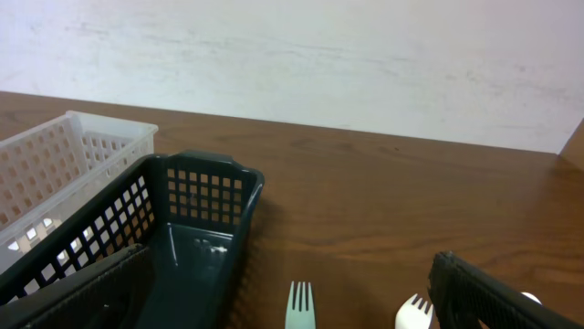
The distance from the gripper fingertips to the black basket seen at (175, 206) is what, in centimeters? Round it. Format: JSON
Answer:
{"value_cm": 27}
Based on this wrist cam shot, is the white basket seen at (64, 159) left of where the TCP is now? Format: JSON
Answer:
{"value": true}
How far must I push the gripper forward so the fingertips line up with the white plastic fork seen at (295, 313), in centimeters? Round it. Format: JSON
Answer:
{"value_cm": 11}
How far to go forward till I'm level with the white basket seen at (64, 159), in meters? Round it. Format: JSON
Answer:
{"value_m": 0.25}
